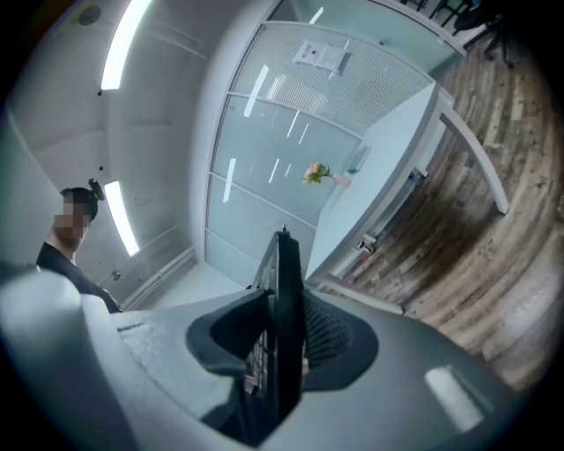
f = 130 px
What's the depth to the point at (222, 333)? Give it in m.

0.056 meters

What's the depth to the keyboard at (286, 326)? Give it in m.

0.077 meters

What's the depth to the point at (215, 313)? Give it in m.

0.057 meters

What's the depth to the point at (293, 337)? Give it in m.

0.074 meters

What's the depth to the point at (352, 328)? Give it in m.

0.048 meters

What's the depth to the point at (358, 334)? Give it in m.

0.043 meters

